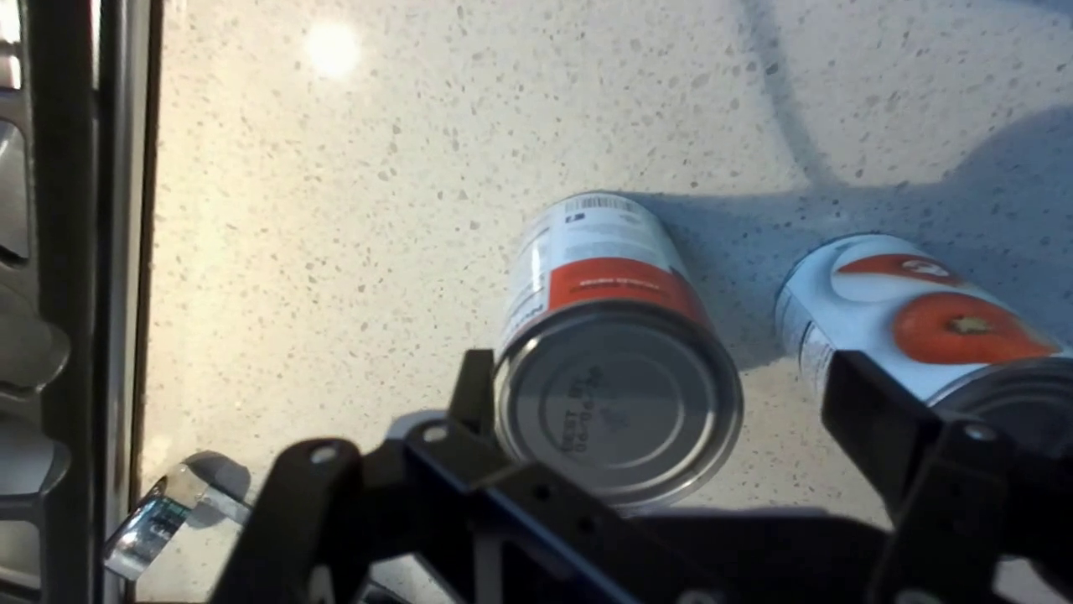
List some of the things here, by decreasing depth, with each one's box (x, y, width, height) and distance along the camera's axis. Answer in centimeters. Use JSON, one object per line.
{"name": "shiny silver metal object", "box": [104, 463, 146, 118], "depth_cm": 28.7}
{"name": "black gas stove", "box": [0, 0, 162, 604], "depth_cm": 22.3}
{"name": "tomato tin can", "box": [775, 234, 298, 221], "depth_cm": 18.0}
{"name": "tomato tin can", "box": [495, 192, 248, 321], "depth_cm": 16.8}

